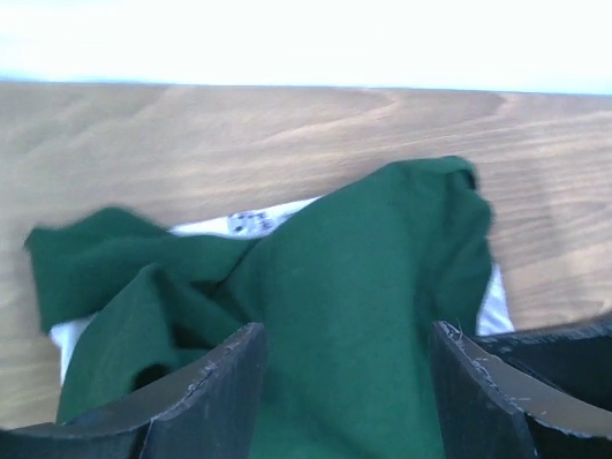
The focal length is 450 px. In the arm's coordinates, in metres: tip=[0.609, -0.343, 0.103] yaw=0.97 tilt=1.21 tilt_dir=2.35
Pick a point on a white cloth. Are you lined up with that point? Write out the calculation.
White cloth: at (256, 224)
Where the gripper would land, going straight down: (282, 355)
Offset right in the picture ≈ -0.016 m
Offset up in the picture ≈ 0.062 m
Picture right, in the arm's axes = (cos(yaw), sin(yaw)) = (cos(0.97), sin(0.97)) = (0.565, 0.825)
Picture up, in the arm's axes = (-sin(yaw), cos(yaw)) = (-0.825, 0.565)
Move = offset right × picture right + offset up × picture up = -0.016 × (0.565, 0.825) + 0.062 × (-0.825, 0.565) = (-0.060, 0.022) m
New position = tip + move = (0.609, -0.343) + (-0.060, 0.022) = (0.549, -0.321) m
Length of the move = √((-0.060)² + 0.022²) = 0.064 m
Lined up (within 0.02 m)? 0.064 ≥ 0.02, so no
